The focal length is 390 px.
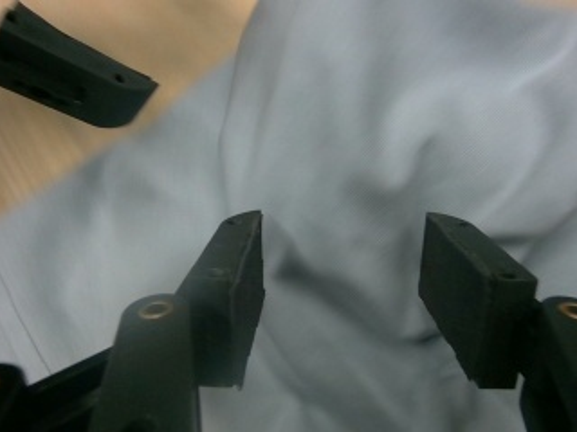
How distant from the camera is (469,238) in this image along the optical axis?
8.4cm

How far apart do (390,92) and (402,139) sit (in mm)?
23

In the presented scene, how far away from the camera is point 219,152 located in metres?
0.17

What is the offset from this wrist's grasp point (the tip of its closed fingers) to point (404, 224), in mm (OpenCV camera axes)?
(25, -4, 21)

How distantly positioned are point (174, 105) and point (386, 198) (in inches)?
4.23

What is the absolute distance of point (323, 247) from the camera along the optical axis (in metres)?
0.14

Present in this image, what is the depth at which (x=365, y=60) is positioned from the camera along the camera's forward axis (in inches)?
6.31

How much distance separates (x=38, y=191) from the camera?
17.7cm

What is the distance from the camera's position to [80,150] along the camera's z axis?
18.4 centimetres

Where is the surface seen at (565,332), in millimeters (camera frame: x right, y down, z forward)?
(44, 18, 60)

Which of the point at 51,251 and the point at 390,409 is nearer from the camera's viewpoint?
the point at 390,409

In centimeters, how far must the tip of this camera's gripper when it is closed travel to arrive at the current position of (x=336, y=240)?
3.3

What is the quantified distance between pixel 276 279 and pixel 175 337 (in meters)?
0.08

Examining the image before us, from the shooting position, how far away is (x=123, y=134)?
0.604 feet

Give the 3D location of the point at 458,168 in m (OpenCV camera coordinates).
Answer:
(0.059, -0.017, 0.133)

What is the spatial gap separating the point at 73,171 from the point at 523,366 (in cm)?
18.4

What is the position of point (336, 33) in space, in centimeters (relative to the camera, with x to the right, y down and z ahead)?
(2.0, -7.6, 16.2)

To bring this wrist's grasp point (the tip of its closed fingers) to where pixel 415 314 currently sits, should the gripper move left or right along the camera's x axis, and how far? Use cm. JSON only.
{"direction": "right", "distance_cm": 2.5}

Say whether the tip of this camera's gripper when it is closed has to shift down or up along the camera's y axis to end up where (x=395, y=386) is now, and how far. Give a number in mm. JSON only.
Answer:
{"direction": "down", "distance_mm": 51}

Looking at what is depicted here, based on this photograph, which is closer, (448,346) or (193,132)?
(448,346)

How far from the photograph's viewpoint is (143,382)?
53mm

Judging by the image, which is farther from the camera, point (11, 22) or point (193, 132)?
point (193, 132)

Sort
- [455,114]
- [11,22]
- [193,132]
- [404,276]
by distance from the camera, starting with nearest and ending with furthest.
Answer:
[11,22], [404,276], [455,114], [193,132]

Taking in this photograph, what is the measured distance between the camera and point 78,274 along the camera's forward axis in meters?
0.16

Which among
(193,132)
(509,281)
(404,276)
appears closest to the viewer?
(509,281)

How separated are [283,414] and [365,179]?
8.9cm

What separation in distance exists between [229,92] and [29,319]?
0.399 feet
